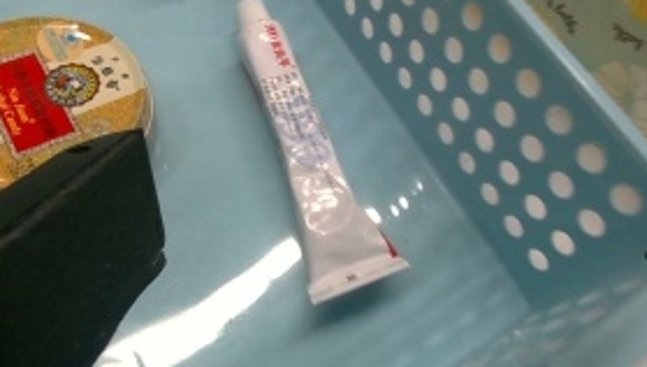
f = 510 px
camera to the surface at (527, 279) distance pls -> 181 mm
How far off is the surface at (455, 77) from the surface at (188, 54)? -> 116 mm
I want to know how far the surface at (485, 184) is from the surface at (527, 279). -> 39 mm
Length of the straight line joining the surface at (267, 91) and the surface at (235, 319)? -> 85 mm
